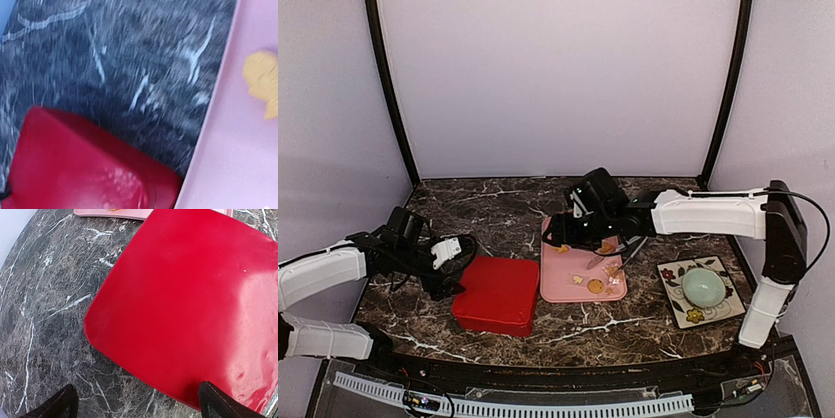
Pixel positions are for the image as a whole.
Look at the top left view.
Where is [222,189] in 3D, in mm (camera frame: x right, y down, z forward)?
(72, 73, 199)

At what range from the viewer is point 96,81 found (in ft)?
1.008

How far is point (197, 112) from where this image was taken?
22.9cm

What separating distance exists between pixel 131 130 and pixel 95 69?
97mm

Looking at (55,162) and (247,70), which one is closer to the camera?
(247,70)

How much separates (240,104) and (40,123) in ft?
0.640

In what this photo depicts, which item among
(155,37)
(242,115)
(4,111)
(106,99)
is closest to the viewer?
(242,115)

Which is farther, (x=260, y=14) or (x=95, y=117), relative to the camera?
(x=95, y=117)

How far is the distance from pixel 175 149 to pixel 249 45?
0.118 m

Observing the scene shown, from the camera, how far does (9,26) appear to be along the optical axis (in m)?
0.497

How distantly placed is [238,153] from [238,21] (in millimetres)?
118

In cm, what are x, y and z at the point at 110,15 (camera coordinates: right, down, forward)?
(-3.7, -11.6, 31.7)

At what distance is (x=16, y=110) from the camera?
0.406 metres

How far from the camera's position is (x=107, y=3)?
32.6cm

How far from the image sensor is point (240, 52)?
8.32 inches

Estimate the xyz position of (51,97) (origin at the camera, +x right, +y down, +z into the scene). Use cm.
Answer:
(-12.8, -1.1, 35.4)

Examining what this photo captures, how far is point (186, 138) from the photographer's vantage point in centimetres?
23.0

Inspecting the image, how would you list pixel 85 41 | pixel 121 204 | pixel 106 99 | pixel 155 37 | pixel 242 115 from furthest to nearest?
pixel 85 41 → pixel 106 99 → pixel 155 37 → pixel 242 115 → pixel 121 204

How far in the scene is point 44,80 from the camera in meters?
0.374

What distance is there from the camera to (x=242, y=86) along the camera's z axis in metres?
0.206

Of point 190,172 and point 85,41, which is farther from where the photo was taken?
point 85,41

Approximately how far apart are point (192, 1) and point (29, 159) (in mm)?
242

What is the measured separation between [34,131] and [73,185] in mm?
81
